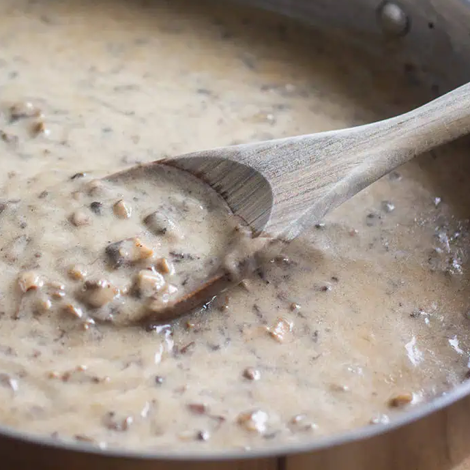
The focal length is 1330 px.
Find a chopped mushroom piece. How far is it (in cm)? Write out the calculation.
Location: (127, 252)
Edges: (106, 255), (151, 249)
Apparent span = sqrt((151 - 106)^2 + (255 - 249)^2) = 45 px
True span ≈ 1.4 cm
Distance from the camera = focal length * true span / apparent span = 1330 * 1.4 / 45 = 41.4 cm
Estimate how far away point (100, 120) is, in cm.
47.2
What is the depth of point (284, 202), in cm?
41.1
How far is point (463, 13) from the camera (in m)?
0.47
